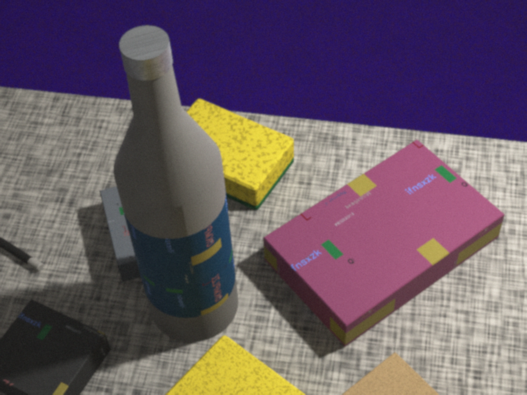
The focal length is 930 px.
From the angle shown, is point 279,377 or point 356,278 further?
point 356,278

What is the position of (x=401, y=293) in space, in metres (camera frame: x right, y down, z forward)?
(0.114, 0.079, 0.763)

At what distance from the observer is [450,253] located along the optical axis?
774mm

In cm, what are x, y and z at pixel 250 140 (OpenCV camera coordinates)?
(-1.2, -5.3, 86.0)

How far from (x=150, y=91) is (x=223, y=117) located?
31.3 centimetres

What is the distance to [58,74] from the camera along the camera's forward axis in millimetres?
2302

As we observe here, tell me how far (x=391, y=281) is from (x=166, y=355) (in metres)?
0.20

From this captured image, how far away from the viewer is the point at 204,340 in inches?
30.36

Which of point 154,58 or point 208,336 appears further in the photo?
point 208,336

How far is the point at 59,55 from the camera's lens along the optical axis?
92.24 inches

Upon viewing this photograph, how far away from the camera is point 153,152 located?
603mm

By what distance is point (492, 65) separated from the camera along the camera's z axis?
2259 mm

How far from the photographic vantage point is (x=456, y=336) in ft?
2.50

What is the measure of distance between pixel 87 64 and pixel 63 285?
5.205 feet

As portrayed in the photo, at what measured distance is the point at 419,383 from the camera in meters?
0.67

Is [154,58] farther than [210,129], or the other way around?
[210,129]

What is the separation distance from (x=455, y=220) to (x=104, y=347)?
313 mm
